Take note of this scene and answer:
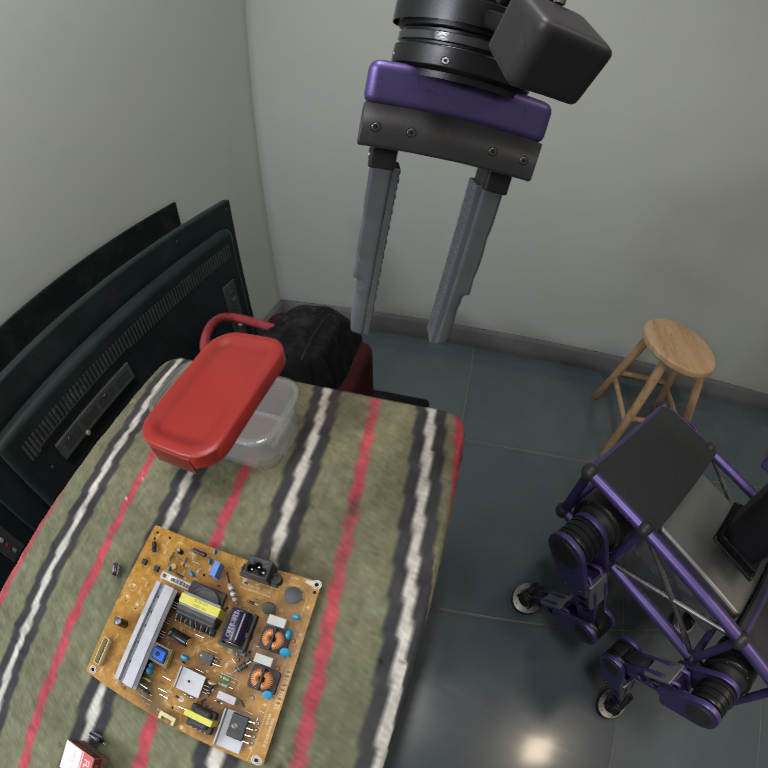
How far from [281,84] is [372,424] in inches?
55.24

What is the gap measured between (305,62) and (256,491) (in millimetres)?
1442

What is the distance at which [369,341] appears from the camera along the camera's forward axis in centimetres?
175.7

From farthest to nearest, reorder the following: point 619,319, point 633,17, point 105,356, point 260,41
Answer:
point 619,319 → point 260,41 → point 633,17 → point 105,356

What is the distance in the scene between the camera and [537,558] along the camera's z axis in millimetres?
1018

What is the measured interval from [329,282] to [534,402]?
1021 millimetres

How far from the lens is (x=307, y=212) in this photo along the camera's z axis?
1494mm

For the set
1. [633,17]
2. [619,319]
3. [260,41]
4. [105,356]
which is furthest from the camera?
[619,319]

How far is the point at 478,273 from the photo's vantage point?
58.58 inches

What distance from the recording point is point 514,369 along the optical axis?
1.62 metres

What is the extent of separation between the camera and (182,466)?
316 mm

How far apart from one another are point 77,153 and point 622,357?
205.8 cm

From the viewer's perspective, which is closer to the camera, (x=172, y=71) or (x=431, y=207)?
(x=172, y=71)

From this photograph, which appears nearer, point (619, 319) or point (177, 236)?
point (177, 236)

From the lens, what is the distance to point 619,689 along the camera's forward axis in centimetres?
56.3

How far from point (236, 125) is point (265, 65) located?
26.9cm

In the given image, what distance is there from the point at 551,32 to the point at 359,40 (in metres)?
1.42

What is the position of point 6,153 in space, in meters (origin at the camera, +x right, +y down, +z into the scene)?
(-0.780, -0.476, 0.434)

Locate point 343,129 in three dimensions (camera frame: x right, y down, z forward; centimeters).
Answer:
(-14.8, -92.8, 121.8)

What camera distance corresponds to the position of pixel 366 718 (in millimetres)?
216

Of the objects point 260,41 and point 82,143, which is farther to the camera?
point 260,41

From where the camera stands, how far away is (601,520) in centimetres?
59.6

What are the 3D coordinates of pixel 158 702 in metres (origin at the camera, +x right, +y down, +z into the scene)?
(-0.181, 0.255, 0.203)
